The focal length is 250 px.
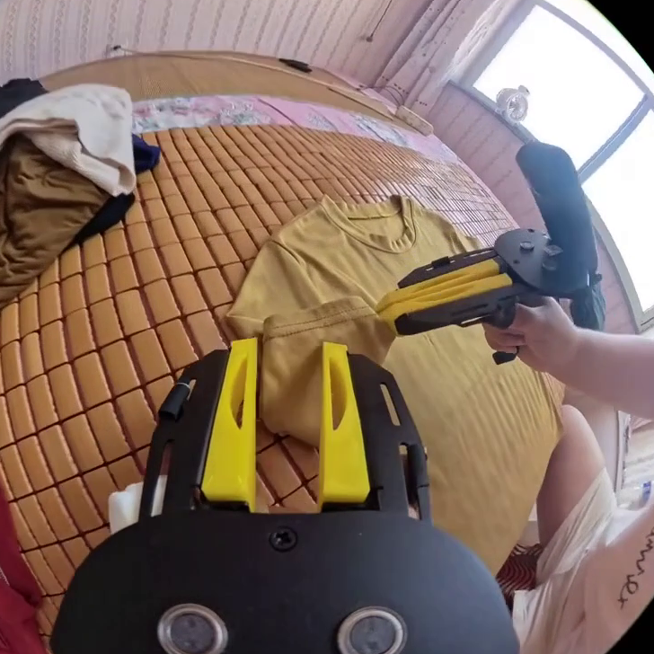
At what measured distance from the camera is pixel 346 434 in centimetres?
7.6

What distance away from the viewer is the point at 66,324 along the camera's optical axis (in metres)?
0.122

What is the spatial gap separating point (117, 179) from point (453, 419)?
1.324 ft

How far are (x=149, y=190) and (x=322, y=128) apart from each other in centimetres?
42.6

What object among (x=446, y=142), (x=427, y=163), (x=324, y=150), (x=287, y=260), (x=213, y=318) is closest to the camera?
(x=213, y=318)

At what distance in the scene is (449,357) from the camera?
0.941 feet

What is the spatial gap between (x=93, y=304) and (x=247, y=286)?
0.422 ft

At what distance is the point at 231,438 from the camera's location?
0.068 metres

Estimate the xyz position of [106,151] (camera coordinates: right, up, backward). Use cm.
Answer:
(-19.1, 16.6, -13.8)

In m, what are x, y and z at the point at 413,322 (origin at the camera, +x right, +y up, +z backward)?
(0.054, 0.003, -0.153)

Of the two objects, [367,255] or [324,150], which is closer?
[367,255]

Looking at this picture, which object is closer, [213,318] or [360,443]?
[360,443]

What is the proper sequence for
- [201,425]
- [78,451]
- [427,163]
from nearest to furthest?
[201,425]
[78,451]
[427,163]

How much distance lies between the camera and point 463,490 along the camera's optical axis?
0.216 m

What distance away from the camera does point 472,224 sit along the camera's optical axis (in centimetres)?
56.6

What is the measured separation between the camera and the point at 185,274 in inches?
7.39

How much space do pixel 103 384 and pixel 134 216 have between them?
166 millimetres

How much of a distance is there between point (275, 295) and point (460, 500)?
28.2 cm

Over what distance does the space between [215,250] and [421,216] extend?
367 mm

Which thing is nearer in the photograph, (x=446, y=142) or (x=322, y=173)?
(x=322, y=173)

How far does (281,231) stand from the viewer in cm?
24.5

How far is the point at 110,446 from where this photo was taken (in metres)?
0.111

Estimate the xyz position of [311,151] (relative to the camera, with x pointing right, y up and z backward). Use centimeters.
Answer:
(-1.8, 30.0, -37.5)
